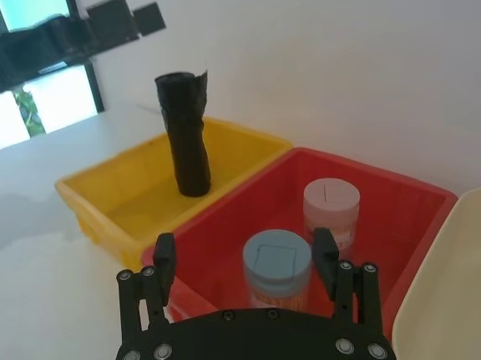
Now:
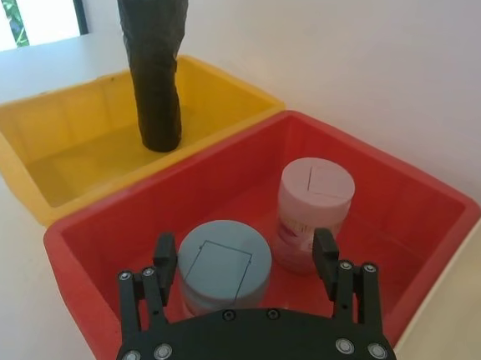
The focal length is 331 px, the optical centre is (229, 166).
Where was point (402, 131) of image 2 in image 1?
[389, 150]
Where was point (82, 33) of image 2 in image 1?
[99, 112]
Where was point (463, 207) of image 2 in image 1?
[444, 199]
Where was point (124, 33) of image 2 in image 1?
[162, 108]
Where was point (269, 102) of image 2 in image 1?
[279, 143]
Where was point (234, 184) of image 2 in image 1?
[264, 211]
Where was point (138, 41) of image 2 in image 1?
[174, 112]
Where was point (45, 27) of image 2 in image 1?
[60, 109]
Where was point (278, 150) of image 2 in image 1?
[293, 180]
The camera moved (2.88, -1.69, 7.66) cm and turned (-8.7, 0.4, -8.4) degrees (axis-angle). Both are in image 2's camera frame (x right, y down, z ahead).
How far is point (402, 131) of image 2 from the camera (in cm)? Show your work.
Match in image 1: (389, 150)
Lens distortion: small
With the camera's turn undone = (389, 150) rotated by (8.7, -0.4, 8.4) degrees = (393, 123)
Disparity in x = 393 − 402 = -9 px, too small to triangulate
Depth by eye ≈ 33.0 cm
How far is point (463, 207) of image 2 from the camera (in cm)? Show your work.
Match in image 1: (444, 199)
Lens distortion: small
With the camera's turn undone = (444, 199) rotated by (8.7, -0.4, 8.4) degrees = (435, 179)
Disparity in x = 435 − 463 = -28 px
Pixels from centre = 435 − 229 = 206 px
Depth = (focal length × move right − pixels from centre × move ahead) ÷ disparity = (331 × 2.88 − 206 × 7.66) ÷ (-28) = (953.28 − 1577.96) ÷ (-28) = -624.68 ÷ (-28) = 22.3 cm
